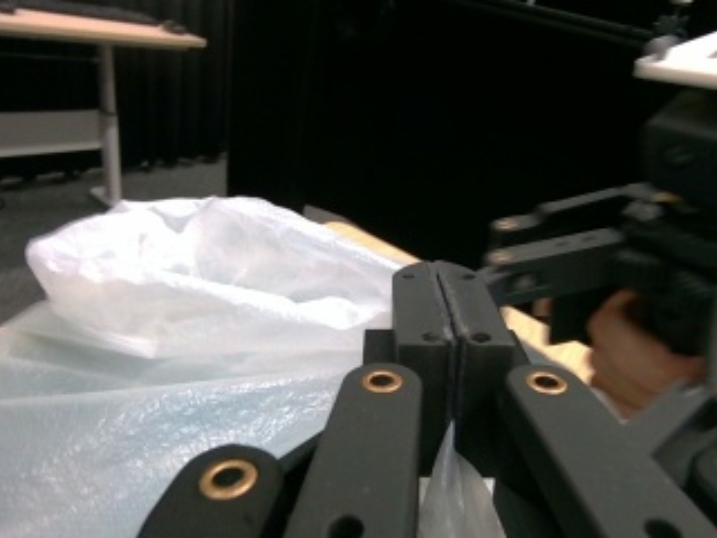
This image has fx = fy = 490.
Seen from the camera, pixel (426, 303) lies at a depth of 0.10 metres.
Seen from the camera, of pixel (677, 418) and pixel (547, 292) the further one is pixel (547, 292).
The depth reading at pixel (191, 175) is 2.45 metres.
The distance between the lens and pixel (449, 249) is 1.55 metres.
